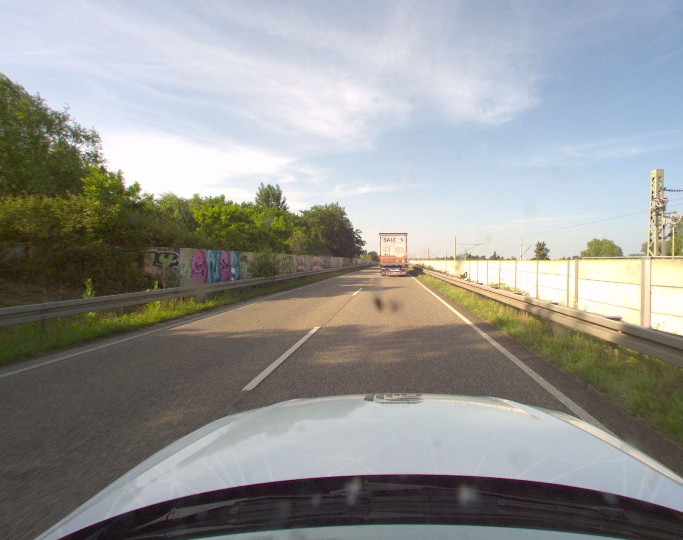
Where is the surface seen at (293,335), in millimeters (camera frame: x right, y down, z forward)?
(-948, 1329, 7602)

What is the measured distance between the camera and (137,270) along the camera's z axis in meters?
14.5

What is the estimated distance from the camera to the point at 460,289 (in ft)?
52.0

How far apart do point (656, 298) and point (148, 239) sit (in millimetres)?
19347

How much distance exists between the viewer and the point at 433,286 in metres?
19.1

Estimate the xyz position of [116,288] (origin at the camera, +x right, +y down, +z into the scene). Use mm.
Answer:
(-7696, 612, 13567)

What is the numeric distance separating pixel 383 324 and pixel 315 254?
33.7 m

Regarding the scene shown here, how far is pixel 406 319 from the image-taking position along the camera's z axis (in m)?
9.06

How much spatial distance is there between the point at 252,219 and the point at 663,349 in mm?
21637

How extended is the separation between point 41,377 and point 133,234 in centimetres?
963

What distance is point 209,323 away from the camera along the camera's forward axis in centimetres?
945

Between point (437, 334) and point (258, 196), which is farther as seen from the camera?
point (258, 196)

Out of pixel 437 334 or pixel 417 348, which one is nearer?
pixel 417 348

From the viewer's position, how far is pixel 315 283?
24.9 meters

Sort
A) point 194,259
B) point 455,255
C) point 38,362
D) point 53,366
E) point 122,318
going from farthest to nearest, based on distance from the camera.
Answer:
point 455,255 → point 194,259 → point 122,318 → point 38,362 → point 53,366

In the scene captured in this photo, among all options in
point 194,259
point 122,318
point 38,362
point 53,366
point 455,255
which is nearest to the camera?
point 53,366

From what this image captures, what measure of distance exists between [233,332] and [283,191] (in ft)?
202

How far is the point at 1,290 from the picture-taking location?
35.7 feet

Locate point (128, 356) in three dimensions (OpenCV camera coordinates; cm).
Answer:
(-347, 140, 647)

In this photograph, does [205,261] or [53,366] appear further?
[205,261]

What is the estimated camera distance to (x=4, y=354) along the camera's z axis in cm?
632

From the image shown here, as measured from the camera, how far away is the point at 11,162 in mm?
17306

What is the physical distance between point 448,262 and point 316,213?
2492 cm
